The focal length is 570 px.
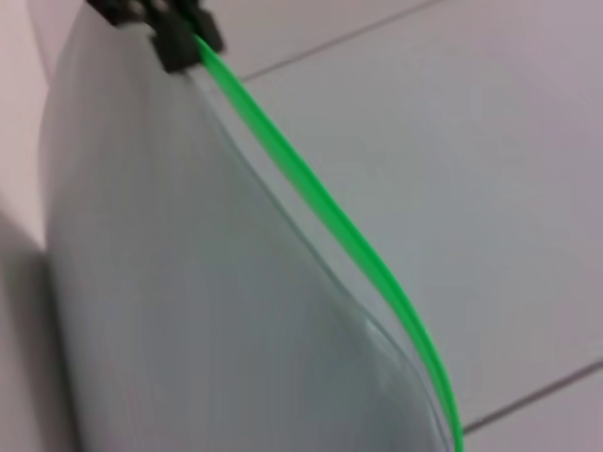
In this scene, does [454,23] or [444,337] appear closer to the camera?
[444,337]

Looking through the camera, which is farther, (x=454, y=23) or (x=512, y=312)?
(x=454, y=23)

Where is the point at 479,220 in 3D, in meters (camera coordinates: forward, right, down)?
(0.451, 0.135, -0.005)

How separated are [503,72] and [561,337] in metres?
0.25

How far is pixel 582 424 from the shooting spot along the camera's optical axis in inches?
14.45

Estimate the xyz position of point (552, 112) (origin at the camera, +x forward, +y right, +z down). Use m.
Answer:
(0.492, 0.209, -0.098)

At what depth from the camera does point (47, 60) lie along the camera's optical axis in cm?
66.2

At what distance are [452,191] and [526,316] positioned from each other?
11.8 cm

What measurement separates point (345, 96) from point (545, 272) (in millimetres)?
255

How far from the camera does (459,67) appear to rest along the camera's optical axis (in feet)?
1.78

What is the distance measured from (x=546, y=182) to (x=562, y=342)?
13.1 cm

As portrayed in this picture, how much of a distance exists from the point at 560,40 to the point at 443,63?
0.11 metres

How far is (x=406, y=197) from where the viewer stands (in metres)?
0.48

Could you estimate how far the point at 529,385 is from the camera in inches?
15.36

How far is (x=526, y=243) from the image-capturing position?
43.3 centimetres

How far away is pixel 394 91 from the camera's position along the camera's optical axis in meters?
0.56

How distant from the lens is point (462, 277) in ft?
1.41

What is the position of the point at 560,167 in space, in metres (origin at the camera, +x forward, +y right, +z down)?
(0.462, 0.203, -0.048)

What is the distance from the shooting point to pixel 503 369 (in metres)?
0.40

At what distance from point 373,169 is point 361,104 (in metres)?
0.08
